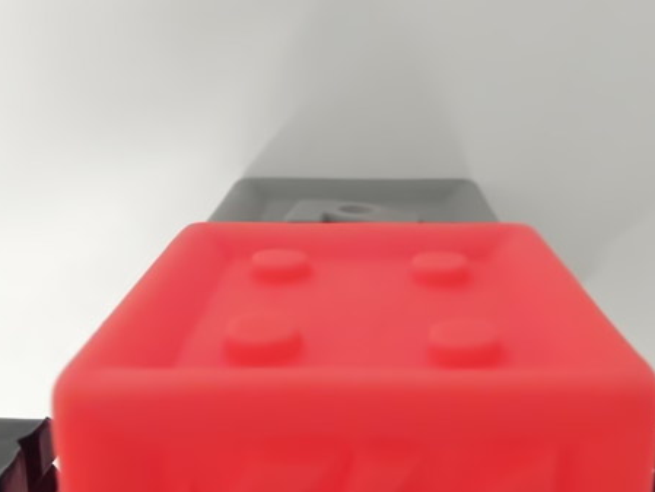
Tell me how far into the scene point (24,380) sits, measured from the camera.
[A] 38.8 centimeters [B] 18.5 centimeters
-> B
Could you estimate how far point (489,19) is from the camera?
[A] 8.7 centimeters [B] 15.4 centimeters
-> B
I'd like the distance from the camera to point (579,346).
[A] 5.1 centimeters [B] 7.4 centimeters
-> B
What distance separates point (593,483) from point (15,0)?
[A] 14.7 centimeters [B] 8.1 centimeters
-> A
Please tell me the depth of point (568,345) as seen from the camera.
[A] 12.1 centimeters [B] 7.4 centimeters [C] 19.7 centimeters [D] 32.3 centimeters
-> B
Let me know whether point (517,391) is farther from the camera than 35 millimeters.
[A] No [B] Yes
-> B
